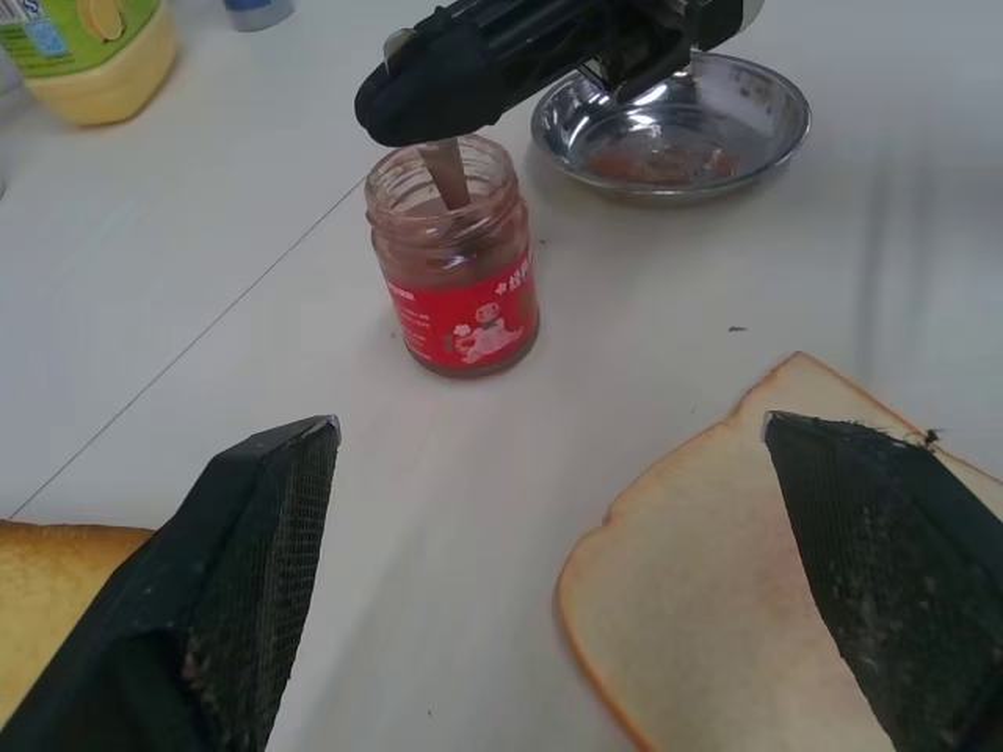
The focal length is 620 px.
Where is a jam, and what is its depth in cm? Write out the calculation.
Pixel: (456, 257)
Edges: (383, 273), (529, 244)
Size in pixels = √((529 - 383)² + (273 - 244)²) = 149 px
True size ≈ 5.2 cm
Distance from the camera = focal length · true size / size in pixels = 620 · 5.2 / 149 = 21.6 cm
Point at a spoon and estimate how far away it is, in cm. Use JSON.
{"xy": [445, 169], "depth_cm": 20.8}
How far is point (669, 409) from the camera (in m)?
0.231
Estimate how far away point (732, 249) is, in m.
0.283
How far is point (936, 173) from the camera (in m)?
0.300
